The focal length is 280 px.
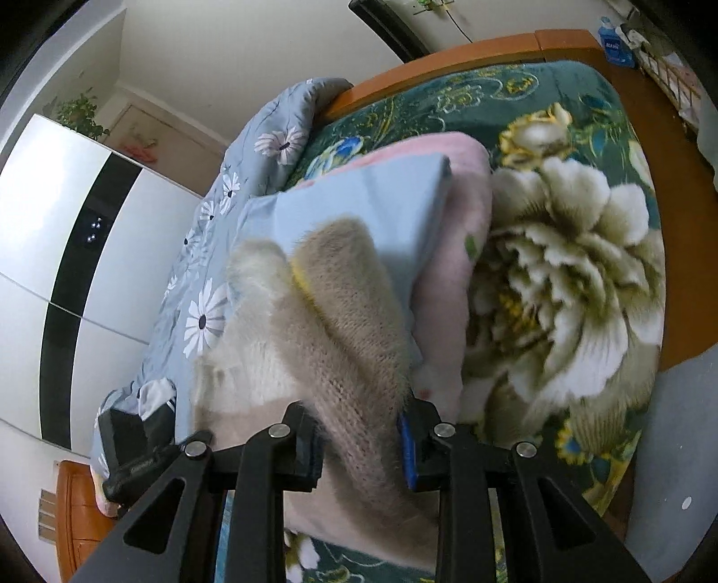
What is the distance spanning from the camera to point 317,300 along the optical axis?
0.105 meters

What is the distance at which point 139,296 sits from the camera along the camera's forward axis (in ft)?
4.147

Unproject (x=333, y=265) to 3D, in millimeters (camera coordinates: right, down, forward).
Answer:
(-9, -17, 108)

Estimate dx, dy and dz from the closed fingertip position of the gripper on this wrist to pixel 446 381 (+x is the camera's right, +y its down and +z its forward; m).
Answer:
(0.054, 0.009, 0.033)

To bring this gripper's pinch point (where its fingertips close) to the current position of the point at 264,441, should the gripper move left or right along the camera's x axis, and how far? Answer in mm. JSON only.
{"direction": "left", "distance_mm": 29}

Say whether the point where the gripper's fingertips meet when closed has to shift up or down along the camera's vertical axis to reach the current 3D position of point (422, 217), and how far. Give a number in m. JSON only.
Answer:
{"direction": "up", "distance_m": 0.095}

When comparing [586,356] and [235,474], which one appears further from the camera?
[586,356]

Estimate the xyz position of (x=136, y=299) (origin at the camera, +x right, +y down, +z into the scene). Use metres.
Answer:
(-1.311, -0.055, 1.252)

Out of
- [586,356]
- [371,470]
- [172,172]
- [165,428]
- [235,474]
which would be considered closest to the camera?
[235,474]

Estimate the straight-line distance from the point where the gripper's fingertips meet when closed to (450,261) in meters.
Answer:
0.098

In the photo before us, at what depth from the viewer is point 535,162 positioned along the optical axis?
0.630ft

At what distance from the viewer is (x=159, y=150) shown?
6.283 feet

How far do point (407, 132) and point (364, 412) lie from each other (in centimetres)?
37.9

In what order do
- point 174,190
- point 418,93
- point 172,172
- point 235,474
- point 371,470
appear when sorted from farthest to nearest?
point 172,172 > point 174,190 > point 418,93 > point 371,470 > point 235,474

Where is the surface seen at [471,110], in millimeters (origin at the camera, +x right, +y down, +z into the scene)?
(144, -250, 259)

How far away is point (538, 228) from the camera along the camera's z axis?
182 mm

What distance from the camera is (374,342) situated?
0.103 metres

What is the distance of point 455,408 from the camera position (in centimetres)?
16.3

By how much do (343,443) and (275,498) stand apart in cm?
3.8

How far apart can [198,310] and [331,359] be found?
1.987ft

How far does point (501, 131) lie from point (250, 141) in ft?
1.998

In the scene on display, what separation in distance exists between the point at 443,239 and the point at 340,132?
1.484 ft

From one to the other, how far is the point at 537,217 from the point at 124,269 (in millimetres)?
1804

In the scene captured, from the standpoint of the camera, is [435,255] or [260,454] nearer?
[260,454]

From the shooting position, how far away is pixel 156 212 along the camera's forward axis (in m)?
1.238

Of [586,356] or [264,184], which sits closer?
[586,356]

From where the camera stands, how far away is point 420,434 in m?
0.080
